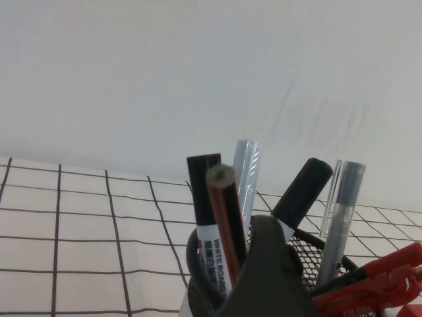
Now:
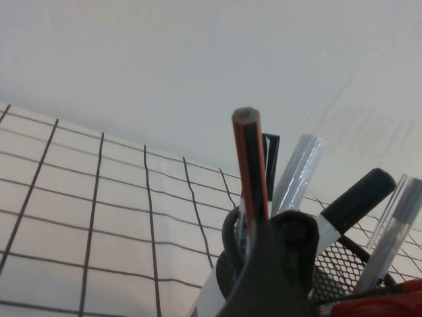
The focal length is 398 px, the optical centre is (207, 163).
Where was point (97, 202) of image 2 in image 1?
[59, 240]
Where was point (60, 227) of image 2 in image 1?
[22, 275]
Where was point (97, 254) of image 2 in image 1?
[65, 297]
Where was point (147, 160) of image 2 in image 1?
[110, 186]
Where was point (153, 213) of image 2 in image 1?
[121, 241]
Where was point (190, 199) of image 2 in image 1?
[159, 219]
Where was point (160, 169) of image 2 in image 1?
[124, 193]
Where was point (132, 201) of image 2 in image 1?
[97, 232]
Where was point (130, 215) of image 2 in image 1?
[96, 248]
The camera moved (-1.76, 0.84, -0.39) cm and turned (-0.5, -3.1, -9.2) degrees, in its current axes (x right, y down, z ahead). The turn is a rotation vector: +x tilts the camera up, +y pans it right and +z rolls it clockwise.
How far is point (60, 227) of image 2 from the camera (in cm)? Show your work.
In image 1: (22, 275)
Lens distortion: small
Corrected for the turn = (22, 275) rotated by (0.5, 3.1, 9.2) degrees = (33, 240)
Shift in x = 33 − 60 = -27 px
Pixels from centre = 33 − 207 = -174 px
Depth = (focal length × move right − pixels from centre × move ahead) ÷ shift = (398 × (-1.76) − (-174) × (-0.39)) ÷ (-27) = (-700.48 − 67.86) ÷ (-27) = -768.34 ÷ (-27) = 28.5 cm
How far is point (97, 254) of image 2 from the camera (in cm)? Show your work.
In image 1: (65, 297)
Lens distortion: small
Corrected for the turn = (65, 297) rotated by (0.5, 3.1, 9.2) degrees = (70, 269)
Shift in x = 70 − 97 = -27 px
Pixels from centre = 70 − 207 = -137 px
Depth = (focal length × move right − pixels from centre × move ahead) ÷ shift = (398 × (-1.76) − (-137) × (-0.39)) ÷ (-27) = (-700.48 − 53.43) ÷ (-27) = -753.91 ÷ (-27) = 27.9 cm
